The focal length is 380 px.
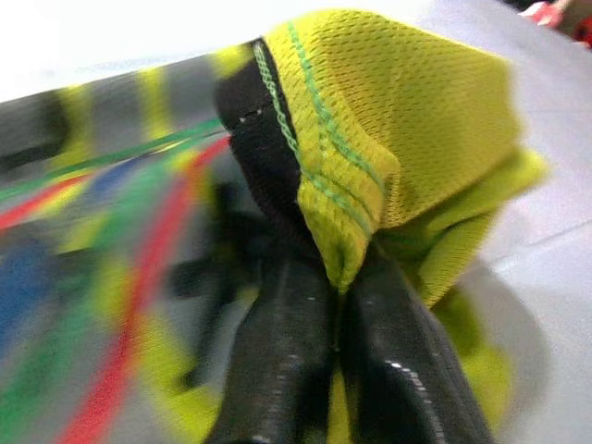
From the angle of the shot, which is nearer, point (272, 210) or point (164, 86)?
point (272, 210)

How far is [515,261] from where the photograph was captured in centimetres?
18.1

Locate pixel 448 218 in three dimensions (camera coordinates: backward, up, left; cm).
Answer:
(-10.3, 0.0, -4.1)

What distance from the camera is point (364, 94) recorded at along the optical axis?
0.07 m

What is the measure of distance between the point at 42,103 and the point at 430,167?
0.12m

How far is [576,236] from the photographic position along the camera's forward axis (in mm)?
216

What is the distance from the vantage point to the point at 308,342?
0.191 ft

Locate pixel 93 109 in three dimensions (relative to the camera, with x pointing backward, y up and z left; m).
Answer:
(-0.122, 0.037, 0.069)

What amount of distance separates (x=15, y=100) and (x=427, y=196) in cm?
13.0

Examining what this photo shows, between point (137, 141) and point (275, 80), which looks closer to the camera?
point (275, 80)

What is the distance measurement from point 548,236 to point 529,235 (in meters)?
0.01

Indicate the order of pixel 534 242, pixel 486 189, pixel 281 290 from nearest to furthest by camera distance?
pixel 281 290
pixel 486 189
pixel 534 242

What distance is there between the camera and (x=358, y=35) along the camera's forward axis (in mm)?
73

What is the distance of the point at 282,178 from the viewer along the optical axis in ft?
0.23

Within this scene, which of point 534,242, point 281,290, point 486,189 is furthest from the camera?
point 534,242

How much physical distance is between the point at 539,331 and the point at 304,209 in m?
0.14

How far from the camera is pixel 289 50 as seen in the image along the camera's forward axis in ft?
0.24

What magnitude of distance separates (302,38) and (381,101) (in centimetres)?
2.0

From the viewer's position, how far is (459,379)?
0.06m

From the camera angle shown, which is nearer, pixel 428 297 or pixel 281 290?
pixel 281 290

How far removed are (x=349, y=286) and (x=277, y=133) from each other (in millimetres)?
31

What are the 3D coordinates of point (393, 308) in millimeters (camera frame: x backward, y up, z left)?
(-62, -15, -15)

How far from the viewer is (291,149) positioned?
0.07 metres
